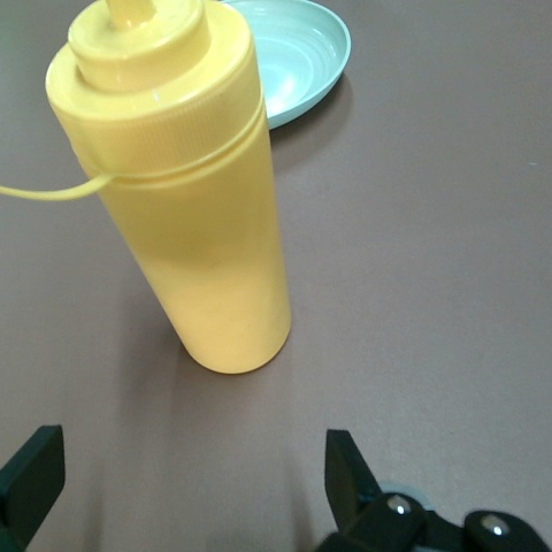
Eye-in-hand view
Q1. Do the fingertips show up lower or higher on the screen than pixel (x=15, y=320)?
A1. lower

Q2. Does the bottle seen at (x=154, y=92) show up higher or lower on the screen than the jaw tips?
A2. higher

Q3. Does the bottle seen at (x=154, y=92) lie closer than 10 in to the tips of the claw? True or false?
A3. true

